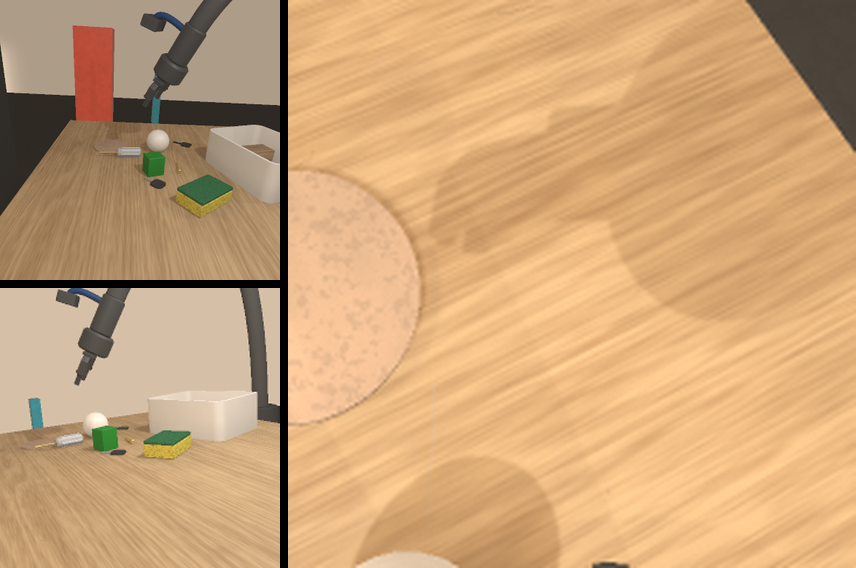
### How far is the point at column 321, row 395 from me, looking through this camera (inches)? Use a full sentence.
The distance from the camera to the point at column 321, row 395 is 10.6 inches.

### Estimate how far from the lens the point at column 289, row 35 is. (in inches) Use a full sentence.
The camera is separated from the point at column 289, row 35 by 12.0 inches.

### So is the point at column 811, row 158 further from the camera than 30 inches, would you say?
no

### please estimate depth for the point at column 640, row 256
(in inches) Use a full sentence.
The photo places the point at column 640, row 256 at a depth of 12.3 inches.

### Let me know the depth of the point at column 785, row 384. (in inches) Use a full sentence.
The point at column 785, row 384 lies at roughly 12.3 inches from the camera.

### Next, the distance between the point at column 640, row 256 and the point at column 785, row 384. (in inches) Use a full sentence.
From the point at column 640, row 256 to the point at column 785, row 384 it is 2.6 inches.

